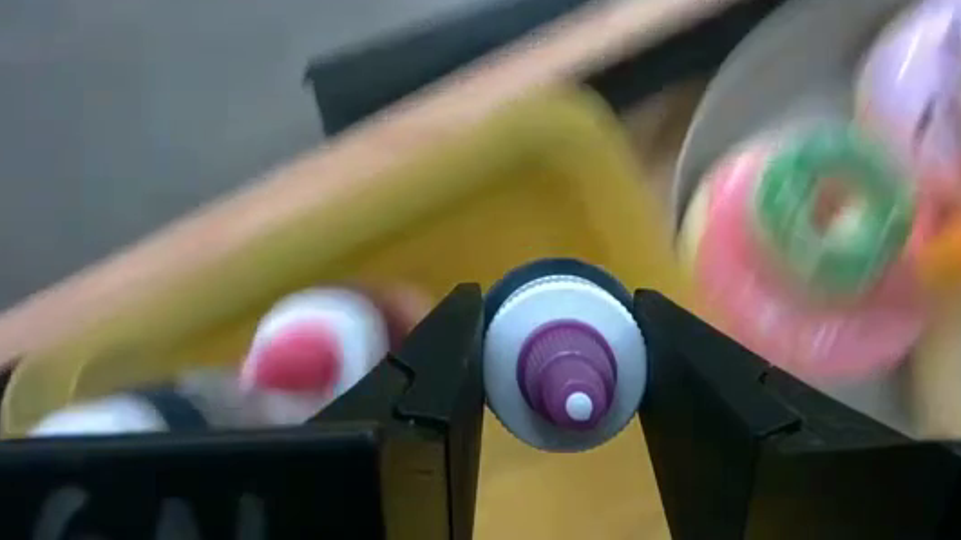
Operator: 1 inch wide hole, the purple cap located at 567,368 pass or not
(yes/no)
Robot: yes
